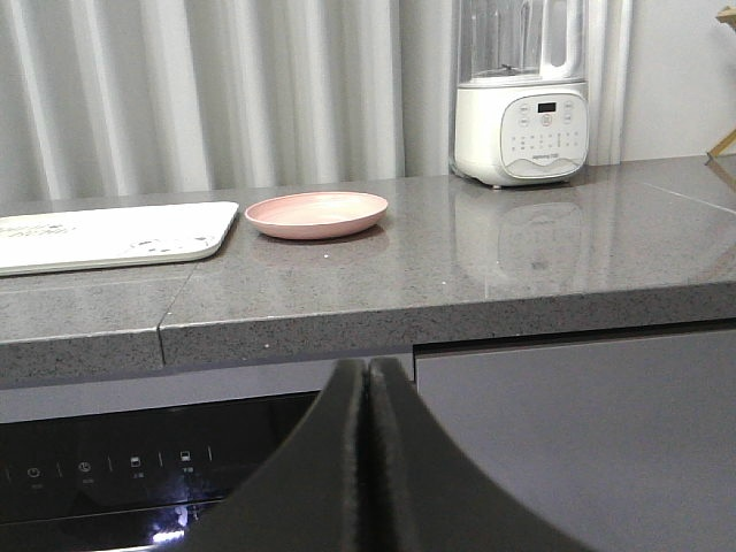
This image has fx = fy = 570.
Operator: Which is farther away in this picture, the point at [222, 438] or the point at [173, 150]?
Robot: The point at [173, 150].
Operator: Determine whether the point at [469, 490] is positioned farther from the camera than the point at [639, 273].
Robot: No.
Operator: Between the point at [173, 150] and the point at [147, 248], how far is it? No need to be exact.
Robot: About 0.45 metres.
